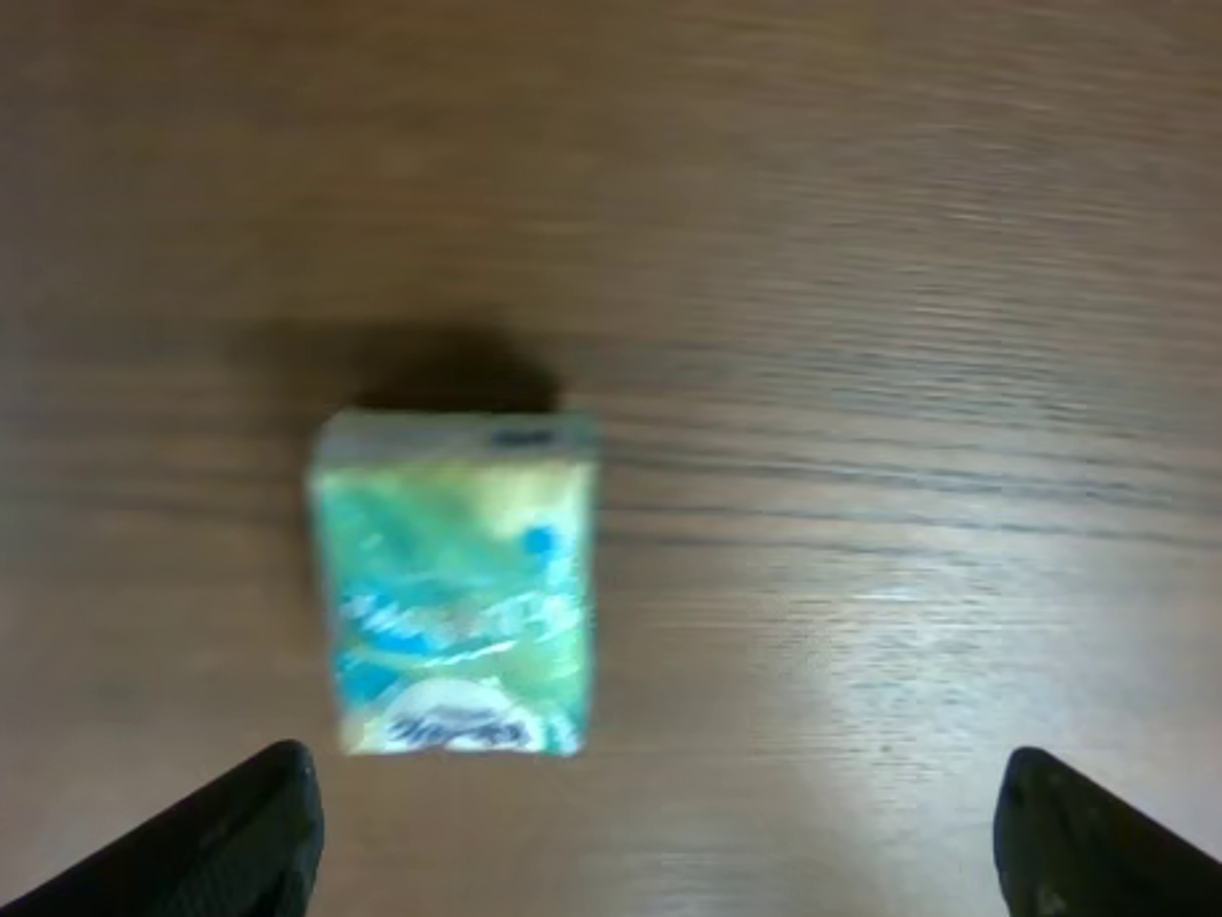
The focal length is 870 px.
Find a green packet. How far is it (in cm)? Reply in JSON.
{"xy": [452, 495], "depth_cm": 15.5}
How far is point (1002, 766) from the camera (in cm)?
26.1
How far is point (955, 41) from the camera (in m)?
0.162
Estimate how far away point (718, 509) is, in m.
0.203
